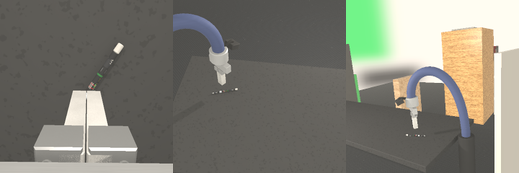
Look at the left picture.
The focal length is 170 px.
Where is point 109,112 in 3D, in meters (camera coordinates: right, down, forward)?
(0.032, 0.036, 0.241)

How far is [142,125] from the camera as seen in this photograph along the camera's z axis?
25.0cm

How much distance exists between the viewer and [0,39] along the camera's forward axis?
0.21 meters

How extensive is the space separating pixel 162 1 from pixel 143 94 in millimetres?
115

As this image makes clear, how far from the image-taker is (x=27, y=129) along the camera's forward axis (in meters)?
0.25

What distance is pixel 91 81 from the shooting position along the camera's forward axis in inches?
8.88

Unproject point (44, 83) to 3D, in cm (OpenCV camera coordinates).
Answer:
(-5.5, -0.4, 22.5)

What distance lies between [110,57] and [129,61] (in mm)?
28

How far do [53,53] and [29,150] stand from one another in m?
0.15

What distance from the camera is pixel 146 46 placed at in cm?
21.1

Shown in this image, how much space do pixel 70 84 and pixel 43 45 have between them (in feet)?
0.19

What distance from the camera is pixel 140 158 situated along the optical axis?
270mm

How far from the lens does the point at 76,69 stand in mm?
220

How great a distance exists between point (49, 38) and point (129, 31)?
9.6 cm

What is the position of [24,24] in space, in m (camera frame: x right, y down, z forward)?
(-0.072, -0.072, 0.201)

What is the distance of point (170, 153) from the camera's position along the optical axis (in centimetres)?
26.8

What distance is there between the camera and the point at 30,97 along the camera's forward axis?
232 mm
